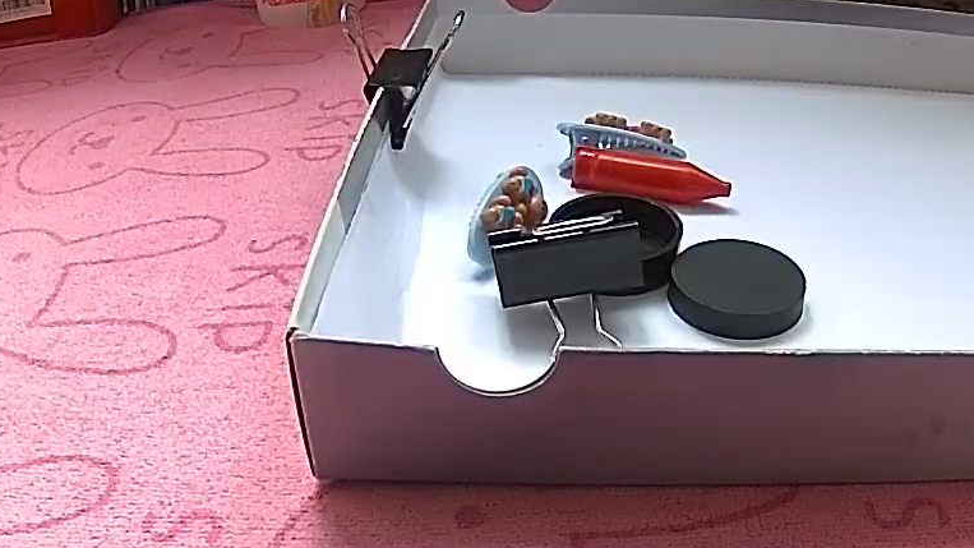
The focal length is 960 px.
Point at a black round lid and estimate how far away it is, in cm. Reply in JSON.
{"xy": [735, 289], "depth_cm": 22.6}
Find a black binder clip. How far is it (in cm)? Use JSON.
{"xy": [395, 76], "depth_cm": 26.7}
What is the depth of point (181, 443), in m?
0.194
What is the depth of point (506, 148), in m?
0.302
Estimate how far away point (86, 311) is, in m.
0.233
